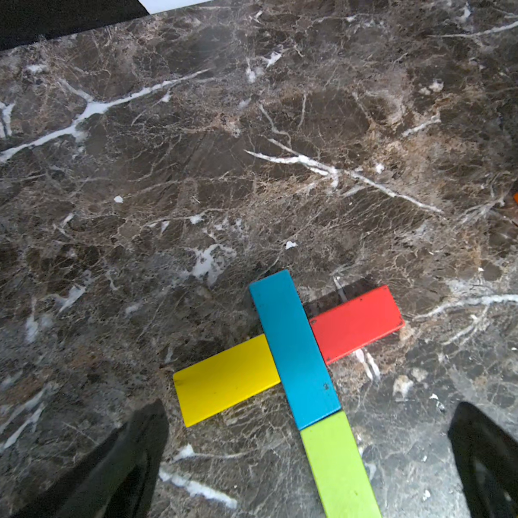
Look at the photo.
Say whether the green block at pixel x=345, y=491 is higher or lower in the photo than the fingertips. Lower.
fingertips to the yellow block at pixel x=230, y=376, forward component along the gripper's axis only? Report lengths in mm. 65 millimetres.
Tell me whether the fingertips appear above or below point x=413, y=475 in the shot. Above.
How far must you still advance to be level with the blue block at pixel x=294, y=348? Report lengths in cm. 7.7 centimetres.
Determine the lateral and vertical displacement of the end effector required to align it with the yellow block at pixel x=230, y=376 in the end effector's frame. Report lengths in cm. Left 4.4 centimetres / down 5.7 centimetres.
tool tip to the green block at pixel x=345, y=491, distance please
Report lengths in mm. 108 millimetres.
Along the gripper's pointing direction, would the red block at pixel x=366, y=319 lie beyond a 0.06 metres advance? Yes.
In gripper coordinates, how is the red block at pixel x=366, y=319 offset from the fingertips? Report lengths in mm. Right 43 millimetres / down 38 millimetres / forward 93 millimetres.
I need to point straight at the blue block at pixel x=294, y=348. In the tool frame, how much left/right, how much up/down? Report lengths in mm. Left 6 millimetres / down 48 millimetres.
